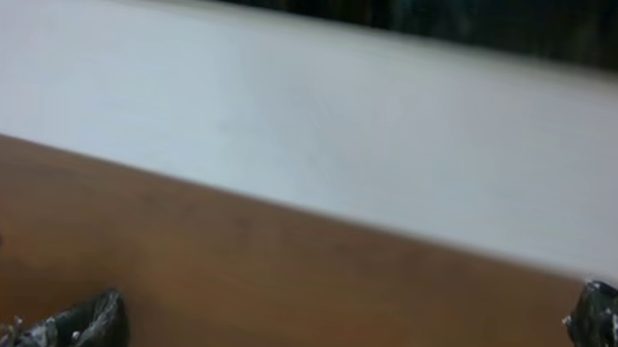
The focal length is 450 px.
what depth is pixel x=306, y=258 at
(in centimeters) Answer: 79.3 centimeters
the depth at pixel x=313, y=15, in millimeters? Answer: 871 millimeters
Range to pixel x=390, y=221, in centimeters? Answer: 91.8 centimeters
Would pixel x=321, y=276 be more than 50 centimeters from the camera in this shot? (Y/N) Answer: Y
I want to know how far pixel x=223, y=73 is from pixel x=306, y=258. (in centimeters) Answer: 39.9 centimeters
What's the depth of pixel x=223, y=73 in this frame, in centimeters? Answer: 90.0 centimeters
